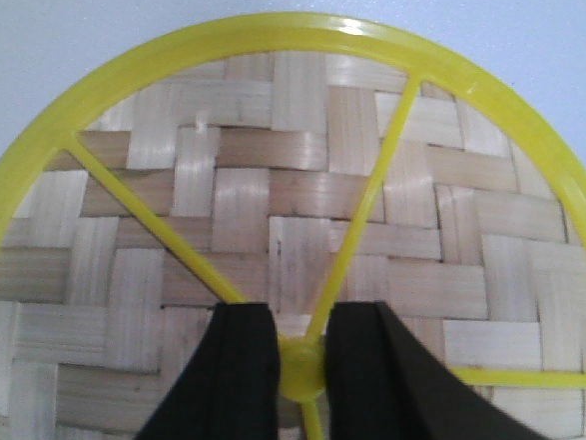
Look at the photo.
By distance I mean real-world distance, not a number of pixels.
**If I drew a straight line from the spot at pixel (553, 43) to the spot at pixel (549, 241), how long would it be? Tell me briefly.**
It comes to 9.2 in.

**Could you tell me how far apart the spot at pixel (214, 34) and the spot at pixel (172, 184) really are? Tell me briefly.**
My estimate is 1.9 in.

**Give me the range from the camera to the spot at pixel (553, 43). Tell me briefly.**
Roughly 12.8 in.

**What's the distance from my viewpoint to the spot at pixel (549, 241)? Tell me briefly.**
Maybe 5.9 in.

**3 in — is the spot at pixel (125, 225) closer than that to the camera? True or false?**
false

